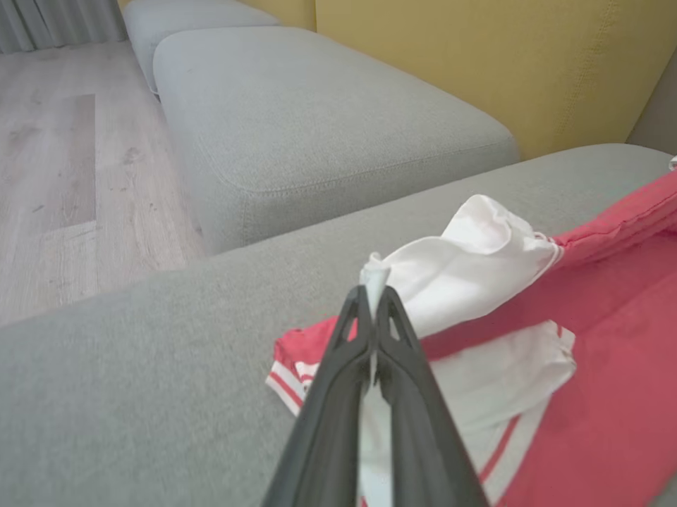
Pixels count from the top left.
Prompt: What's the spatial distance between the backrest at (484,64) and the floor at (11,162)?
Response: 61.1 inches

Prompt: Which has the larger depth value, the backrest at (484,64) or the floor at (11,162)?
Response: the floor

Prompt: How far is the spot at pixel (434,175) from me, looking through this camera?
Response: 21.5 inches

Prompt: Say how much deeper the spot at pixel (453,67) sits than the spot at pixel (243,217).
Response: 12.9 inches

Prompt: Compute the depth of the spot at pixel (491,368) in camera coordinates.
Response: 7.5 inches

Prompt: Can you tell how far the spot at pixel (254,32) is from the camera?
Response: 43.6 inches

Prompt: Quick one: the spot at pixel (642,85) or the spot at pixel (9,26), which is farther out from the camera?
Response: the spot at pixel (9,26)

